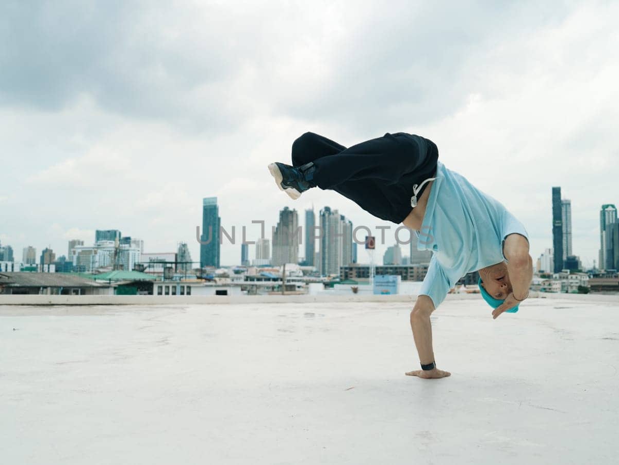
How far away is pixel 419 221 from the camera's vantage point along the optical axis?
2.87 m

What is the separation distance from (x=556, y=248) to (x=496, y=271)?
7968cm

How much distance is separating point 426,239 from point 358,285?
39763 millimetres

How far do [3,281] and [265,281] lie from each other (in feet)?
108

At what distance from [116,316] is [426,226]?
6431mm

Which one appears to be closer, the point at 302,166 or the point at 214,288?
the point at 302,166

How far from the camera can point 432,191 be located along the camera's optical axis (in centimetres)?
273

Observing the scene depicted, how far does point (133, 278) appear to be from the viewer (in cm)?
3009

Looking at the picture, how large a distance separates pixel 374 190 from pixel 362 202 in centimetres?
12

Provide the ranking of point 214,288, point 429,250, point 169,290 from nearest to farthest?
point 429,250, point 169,290, point 214,288

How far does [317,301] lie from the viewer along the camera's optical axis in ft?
42.2

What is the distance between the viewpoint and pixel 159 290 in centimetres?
3537

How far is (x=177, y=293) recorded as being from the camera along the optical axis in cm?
3320

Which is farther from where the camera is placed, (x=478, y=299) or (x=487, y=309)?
(x=478, y=299)

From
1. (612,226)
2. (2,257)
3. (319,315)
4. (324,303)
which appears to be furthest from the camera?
(2,257)

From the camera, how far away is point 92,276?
2785 centimetres

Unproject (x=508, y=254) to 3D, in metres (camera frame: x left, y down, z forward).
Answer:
(-1.09, 0.12, 2.57)

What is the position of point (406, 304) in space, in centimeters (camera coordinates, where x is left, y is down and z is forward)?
(-267, 196, 1290)

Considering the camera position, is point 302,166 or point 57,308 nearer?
point 302,166

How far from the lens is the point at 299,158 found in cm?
261

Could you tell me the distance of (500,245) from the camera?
2.74 meters

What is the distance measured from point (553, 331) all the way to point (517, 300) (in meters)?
3.33

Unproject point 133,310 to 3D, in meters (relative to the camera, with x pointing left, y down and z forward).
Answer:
(3.49, 1.54, 9.34)
